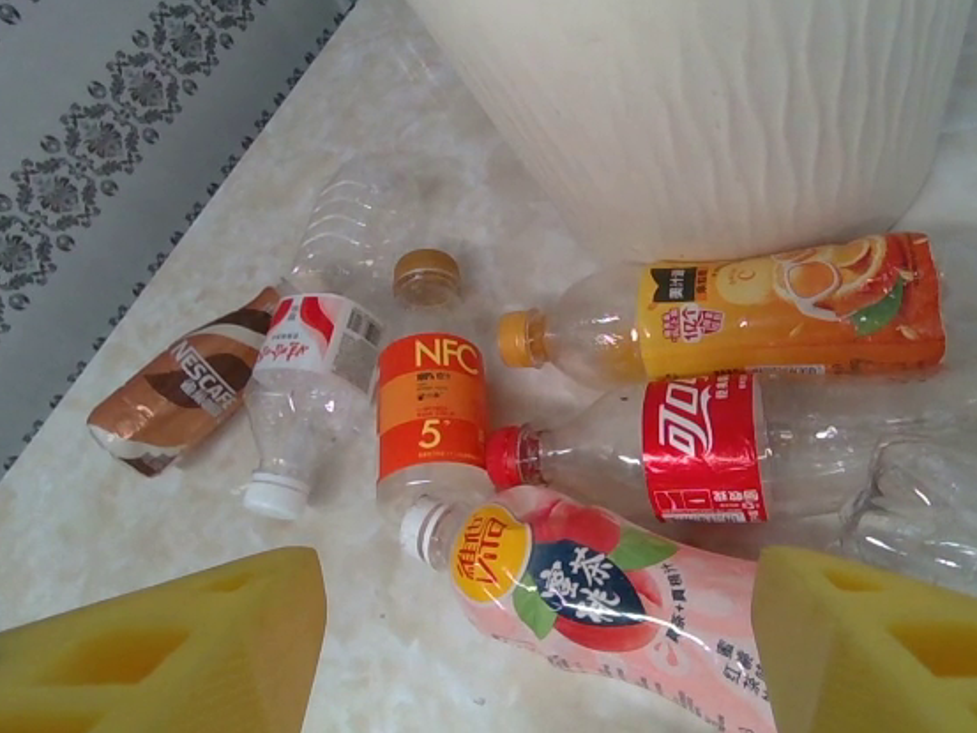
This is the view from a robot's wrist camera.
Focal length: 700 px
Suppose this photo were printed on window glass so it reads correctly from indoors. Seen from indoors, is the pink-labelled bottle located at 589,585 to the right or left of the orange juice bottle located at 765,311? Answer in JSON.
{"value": "left"}
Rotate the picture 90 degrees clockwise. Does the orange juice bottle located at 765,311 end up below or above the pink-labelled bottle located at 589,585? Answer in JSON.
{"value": "below"}
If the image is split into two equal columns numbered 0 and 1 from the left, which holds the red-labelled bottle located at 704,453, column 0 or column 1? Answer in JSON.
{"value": "column 1"}
